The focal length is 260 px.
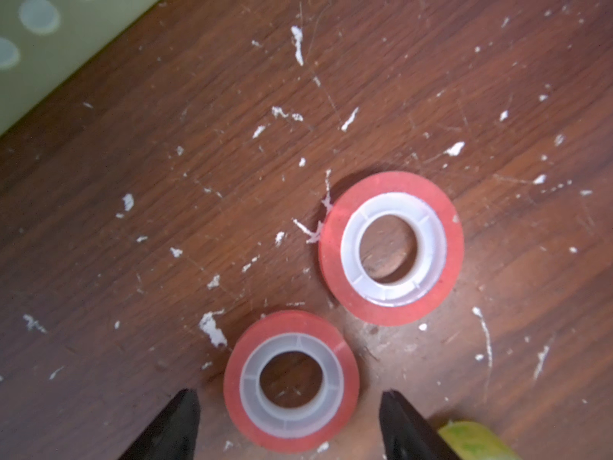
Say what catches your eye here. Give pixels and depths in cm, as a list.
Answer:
- orange-red roll (290, 341): 9.6 cm

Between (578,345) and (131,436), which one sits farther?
(578,345)

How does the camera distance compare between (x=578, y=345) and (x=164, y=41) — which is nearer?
(x=164, y=41)

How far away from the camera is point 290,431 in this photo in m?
0.097

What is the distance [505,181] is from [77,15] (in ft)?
0.533

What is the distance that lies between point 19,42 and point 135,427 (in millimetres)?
128

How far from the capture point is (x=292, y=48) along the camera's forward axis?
101 millimetres

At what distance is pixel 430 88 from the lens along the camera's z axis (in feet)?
0.355

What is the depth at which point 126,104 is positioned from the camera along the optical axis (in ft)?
0.307

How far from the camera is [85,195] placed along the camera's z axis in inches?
3.63

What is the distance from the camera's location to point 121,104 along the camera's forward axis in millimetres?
93

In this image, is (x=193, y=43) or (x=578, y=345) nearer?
(x=193, y=43)

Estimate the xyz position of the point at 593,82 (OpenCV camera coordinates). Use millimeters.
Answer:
(117, -57, 117)

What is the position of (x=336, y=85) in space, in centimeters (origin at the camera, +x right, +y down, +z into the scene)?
(1.1, -5.2, 10.4)

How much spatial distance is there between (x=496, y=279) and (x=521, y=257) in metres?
0.014

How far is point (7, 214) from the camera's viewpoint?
0.089 metres

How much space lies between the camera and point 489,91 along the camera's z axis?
111 mm

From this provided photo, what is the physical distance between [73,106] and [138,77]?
2.5cm
